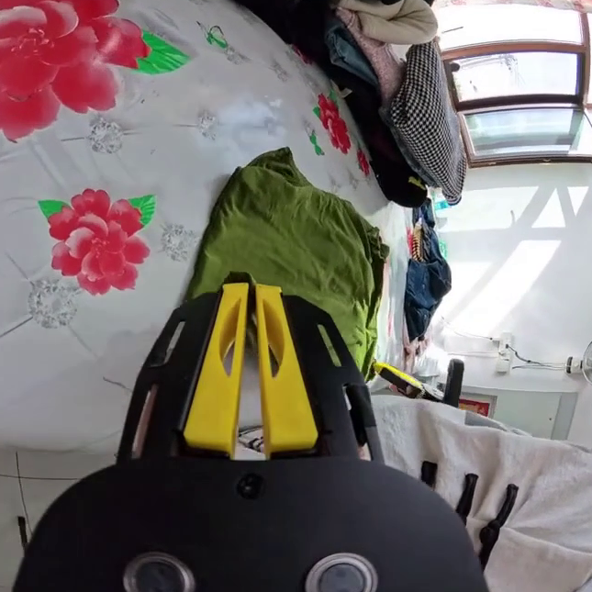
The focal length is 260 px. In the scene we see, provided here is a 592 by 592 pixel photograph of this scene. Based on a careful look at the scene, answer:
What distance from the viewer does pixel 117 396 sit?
0.530 feet

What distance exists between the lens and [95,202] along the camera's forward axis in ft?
0.49

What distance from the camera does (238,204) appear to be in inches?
10.31

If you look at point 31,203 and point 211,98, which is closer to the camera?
point 31,203

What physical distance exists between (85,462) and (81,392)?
0.06 m

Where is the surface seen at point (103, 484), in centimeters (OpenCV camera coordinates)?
(-4.1, 4.4, 3.8)

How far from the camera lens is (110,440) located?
15.2 cm

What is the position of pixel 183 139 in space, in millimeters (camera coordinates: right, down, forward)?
(-108, -156, 211)

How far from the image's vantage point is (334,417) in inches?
2.74

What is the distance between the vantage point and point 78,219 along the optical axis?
140 mm

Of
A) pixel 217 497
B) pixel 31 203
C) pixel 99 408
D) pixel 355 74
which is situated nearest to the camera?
pixel 217 497

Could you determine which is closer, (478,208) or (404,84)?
(404,84)

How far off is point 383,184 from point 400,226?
26.4 centimetres

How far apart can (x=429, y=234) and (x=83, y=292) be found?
152.2 centimetres

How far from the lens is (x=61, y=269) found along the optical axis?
130mm

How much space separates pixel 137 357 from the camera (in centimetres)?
17.9

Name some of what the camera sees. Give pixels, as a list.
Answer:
- green vest (290, 241)

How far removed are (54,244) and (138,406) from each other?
15.3 centimetres
